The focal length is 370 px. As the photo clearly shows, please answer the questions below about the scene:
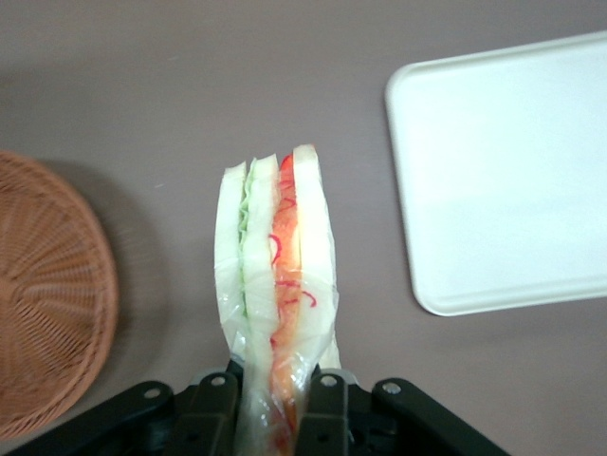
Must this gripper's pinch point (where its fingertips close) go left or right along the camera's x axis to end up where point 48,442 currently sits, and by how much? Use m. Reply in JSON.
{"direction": "left", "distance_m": 0.051}

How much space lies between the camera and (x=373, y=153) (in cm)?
39.5

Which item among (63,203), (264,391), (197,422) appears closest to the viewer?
(197,422)

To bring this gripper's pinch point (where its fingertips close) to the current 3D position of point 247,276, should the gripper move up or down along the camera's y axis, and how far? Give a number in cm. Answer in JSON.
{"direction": "up", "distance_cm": 3.6}

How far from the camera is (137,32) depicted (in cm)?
40.4

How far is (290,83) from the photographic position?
1.304ft

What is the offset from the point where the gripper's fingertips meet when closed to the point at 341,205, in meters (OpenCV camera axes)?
(0.051, -0.082, 0.234)

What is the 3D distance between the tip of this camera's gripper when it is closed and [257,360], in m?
0.04

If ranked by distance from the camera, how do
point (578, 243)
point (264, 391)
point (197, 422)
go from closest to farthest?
point (197, 422), point (264, 391), point (578, 243)

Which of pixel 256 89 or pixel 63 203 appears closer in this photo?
pixel 63 203

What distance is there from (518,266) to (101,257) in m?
0.42

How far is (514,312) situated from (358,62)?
12.38 inches

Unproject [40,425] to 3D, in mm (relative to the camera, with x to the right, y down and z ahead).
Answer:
(-262, 189, 362)

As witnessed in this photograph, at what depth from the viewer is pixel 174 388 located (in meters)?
0.41

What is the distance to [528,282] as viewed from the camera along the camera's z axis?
1.268ft

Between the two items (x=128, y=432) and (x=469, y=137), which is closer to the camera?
(x=128, y=432)

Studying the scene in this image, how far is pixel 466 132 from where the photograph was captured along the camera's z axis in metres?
0.39

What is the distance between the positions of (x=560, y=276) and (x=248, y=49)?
16.19 inches

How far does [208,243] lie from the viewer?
404mm

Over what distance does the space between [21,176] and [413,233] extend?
40.4 centimetres

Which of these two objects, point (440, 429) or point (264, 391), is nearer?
point (440, 429)

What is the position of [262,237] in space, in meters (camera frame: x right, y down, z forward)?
(-0.017, 0.002, 0.145)

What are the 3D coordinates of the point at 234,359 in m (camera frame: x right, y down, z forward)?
(-0.026, 0.045, 0.131)

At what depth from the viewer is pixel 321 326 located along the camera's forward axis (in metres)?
0.13

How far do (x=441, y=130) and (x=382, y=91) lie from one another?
7.5cm

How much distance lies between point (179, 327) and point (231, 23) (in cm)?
33.8

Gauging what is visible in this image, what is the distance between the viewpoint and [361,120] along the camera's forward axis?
0.39 m
